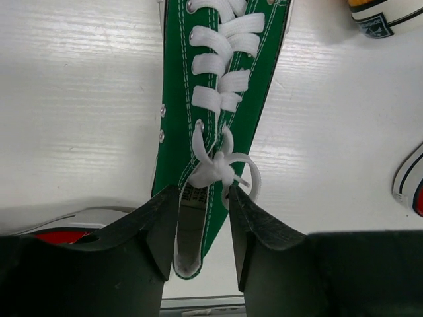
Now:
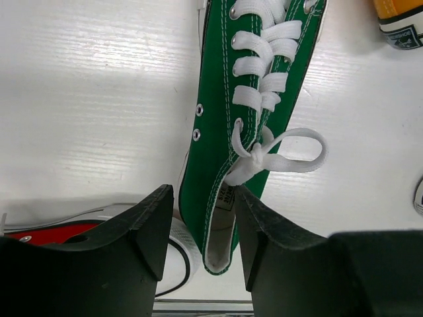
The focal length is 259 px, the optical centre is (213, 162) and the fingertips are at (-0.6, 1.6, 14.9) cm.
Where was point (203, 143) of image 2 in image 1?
[167, 145]
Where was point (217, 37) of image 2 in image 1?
[176, 33]
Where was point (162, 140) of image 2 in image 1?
[131, 141]
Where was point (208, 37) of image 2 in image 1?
[168, 33]
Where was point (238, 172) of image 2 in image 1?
[200, 176]
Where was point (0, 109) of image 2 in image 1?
out of view
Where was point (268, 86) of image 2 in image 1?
[227, 86]
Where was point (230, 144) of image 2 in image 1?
[192, 148]
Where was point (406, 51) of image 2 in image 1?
[377, 39]
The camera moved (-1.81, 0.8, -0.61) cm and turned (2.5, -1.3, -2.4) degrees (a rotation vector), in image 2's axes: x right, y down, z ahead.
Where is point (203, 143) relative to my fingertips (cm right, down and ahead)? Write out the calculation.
Match in image 1: (167, 145)
Lens distortion: small
Corrected for the turn = (167, 145) rotated by (-2.5, 1.3, 2.4) degrees = (174, 155)
Parallax in x = 174 - 203 = -29 px
Pixels from centre = 174 - 213 = -39 px
Depth = (focal length × move right - pixels from centre × move ahead) / parallax = (259 × (-1.81) - (-39) × (-0.61)) / (-29) = (-468.79 - 23.79) / (-29) = -492.58 / (-29) = 17.0 cm
Right of the camera = (x - centre x) × depth / focal length = (203 - 213) × 17.0 / 259 = -0.7 cm
Down from the camera = (y - centre y) × depth / focal length = (143 - 162) × 17.0 / 259 = -1.2 cm
From the fingertips = (right, down, depth) - fingertips = (-0.7, -1.2, 17.0) - (-0.6, 1.6, 14.9) = (-0.1, -2.8, 2.1) cm
If I closed now, would that point be between the fingertips? no
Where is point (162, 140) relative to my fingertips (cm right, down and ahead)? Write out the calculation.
Match in image 1: (131, 141)
Lens distortion: small
Corrected for the turn = (131, 141) rotated by (-2.5, 1.3, 2.4) degrees = (138, 149)
Parallax in x = 138 - 162 = -24 px
Pixels from centre = 138 - 213 = -75 px
Depth = (focal length × move right - pixels from centre × move ahead) / parallax = (259 × (-1.81) - (-75) × (-0.61)) / (-24) = (-468.79 - 45.75) / (-24) = -514.54 / (-24) = 21.4 cm
Right of the camera = (x - centre x) × depth / focal length = (162 - 213) × 21.4 / 259 = -4.2 cm
Down from the camera = (y - centre y) × depth / focal length = (140 - 162) × 21.4 / 259 = -1.8 cm
From the fingertips = (right, down, depth) - fingertips = (-4.2, -1.8, 21.4) - (-0.6, 1.6, 14.9) = (-3.6, -3.4, 6.5) cm
If I closed now, would that point be between the fingertips? no
